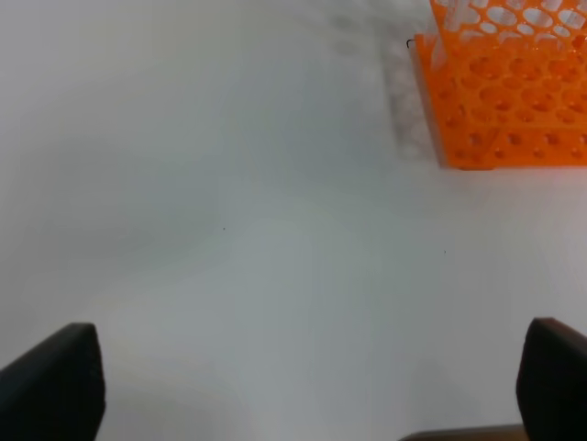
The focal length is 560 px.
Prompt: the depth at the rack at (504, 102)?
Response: Approximately 43.6 cm.

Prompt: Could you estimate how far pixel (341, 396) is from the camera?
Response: Approximately 33.1 cm.

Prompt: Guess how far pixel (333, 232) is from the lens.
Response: Approximately 39.8 cm.

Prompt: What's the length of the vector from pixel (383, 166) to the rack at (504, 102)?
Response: Approximately 10.5 cm.

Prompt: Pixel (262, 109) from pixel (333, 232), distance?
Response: Approximately 13.0 cm.

